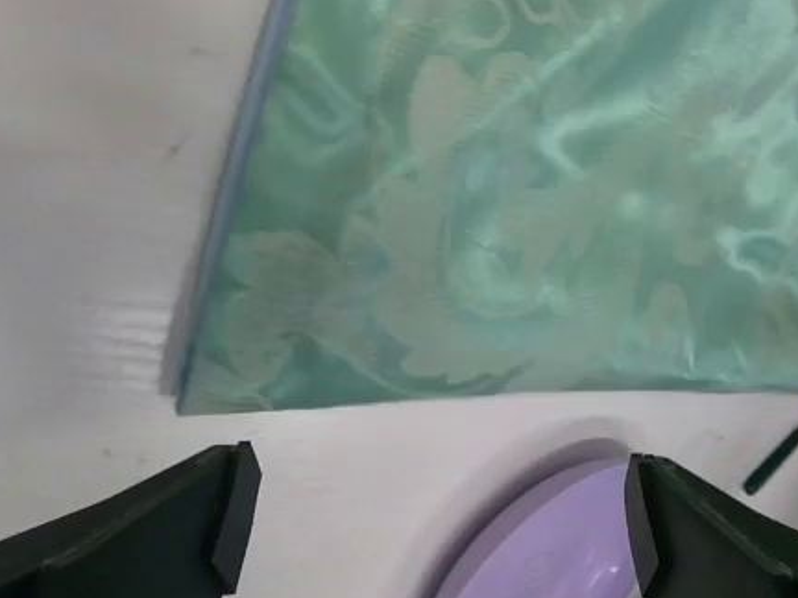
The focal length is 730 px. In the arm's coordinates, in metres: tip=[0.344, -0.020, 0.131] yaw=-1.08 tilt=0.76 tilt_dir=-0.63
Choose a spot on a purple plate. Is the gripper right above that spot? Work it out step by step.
Purple plate: at (542, 584)
Where the gripper would land: (215, 291)
Offset right in the image ≈ 0.174 m
Offset up in the image ≈ -0.264 m
Image right, in the arm's axes = (cos(yaw), sin(yaw)) = (cos(-1.08), sin(-1.08)) = (0.471, -0.882)
Image up, in the arm's axes = (-sin(yaw), cos(yaw)) = (0.882, 0.471)
Move = offset right × image right + offset up × image up = 0.174 × (0.471, -0.882) + (-0.264) × (0.882, 0.471) = (-0.151, -0.278) m
Goal = tip + move = (0.344, -0.020) + (-0.151, -0.278) = (0.193, -0.298) m
Distance to move = √((-0.151)² + (-0.278)²) = 0.316 m
Lined up (within 0.02 m)? 0.316 ≥ 0.02, so no
